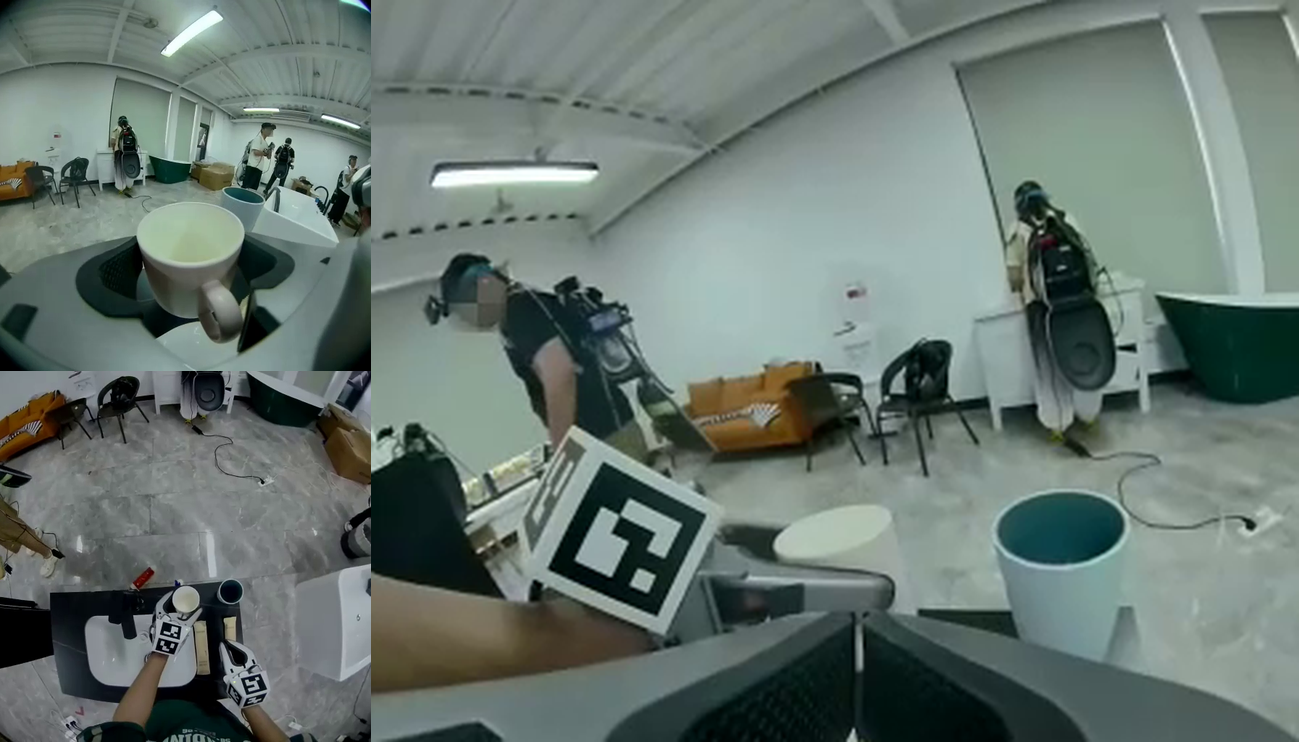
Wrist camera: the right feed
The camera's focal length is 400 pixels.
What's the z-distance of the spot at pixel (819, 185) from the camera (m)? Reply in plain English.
Somewhere near 2.96 metres.
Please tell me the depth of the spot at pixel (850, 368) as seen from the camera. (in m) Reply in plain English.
Somewhere near 2.87 metres.
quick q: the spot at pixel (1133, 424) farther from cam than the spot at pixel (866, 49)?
No.
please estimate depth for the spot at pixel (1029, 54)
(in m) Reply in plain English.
It's about 2.21 metres away.
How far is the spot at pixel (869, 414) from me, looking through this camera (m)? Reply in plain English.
2.84 metres or so.
